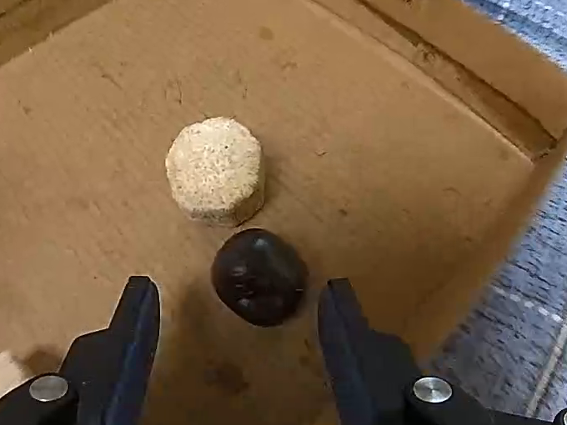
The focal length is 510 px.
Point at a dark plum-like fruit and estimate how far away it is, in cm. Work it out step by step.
Position in the image: (258, 277)
Edges: (235, 314), (286, 241)
Apparent size = √((286 - 235)² + (314 - 241)²) = 89 px
Real size ≈ 2.5 cm
Distance from the camera = focal length · real size / apparent size = 510 · 2.5 / 89 = 14.3 cm
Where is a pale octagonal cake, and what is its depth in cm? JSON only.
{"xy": [215, 169], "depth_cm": 14.8}
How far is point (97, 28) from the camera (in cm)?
22.3
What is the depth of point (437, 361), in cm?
13.6
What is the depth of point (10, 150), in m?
0.18
